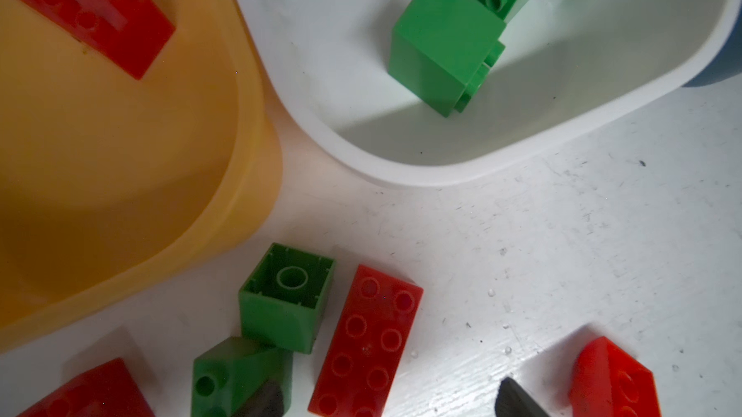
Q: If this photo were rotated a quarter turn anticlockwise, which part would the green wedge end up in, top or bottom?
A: bottom
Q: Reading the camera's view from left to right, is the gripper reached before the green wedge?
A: no
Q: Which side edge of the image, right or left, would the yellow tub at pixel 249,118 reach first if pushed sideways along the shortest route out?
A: left
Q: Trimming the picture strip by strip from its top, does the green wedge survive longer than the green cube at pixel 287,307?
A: yes
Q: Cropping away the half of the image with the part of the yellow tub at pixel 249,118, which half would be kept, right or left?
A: right
